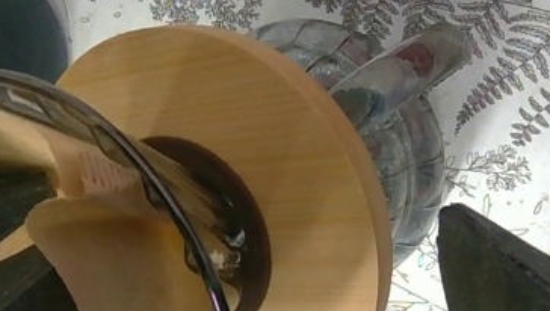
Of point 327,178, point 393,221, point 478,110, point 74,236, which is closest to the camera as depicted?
point 74,236

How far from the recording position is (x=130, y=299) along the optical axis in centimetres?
11.1

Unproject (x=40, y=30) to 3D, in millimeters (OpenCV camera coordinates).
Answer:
(-116, -62, 322)

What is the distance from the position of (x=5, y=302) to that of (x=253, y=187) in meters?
0.088

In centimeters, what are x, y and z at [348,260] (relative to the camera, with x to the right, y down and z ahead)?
(1.8, 2.6, 16.3)

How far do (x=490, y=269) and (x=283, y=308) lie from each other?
7.7 cm

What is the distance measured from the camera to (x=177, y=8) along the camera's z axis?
297 millimetres

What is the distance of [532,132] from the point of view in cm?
23.7

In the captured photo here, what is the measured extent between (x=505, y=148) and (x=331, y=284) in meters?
0.111

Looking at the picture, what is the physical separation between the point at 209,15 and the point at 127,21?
47 mm

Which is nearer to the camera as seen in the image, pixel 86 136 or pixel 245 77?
pixel 86 136

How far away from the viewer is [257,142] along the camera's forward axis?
167mm

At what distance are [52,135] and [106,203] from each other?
0.050 ft

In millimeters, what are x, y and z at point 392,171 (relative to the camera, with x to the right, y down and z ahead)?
(40, 5, 221)

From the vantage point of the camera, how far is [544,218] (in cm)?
24.3

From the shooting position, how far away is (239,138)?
0.169m

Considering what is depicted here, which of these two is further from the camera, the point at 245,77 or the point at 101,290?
the point at 245,77

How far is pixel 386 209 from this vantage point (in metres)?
0.163

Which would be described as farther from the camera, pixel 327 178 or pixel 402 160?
pixel 402 160

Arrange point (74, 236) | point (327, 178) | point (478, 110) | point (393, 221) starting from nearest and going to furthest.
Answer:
point (74, 236), point (327, 178), point (393, 221), point (478, 110)

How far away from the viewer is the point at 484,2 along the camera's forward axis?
23.4 cm

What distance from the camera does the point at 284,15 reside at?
27.3 cm

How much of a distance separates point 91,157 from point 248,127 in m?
0.059
